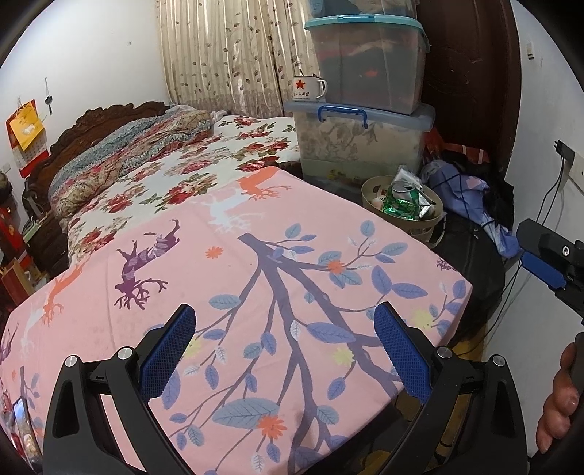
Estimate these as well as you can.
point [277, 78] z-depth (centimetres) = 120.1
point [427, 233] distance to camera (centimetres) = 45.3
depth of point [319, 398] (centimetres) = 19.2
sensor-to-point [323, 421] distance (centimetres) = 17.2
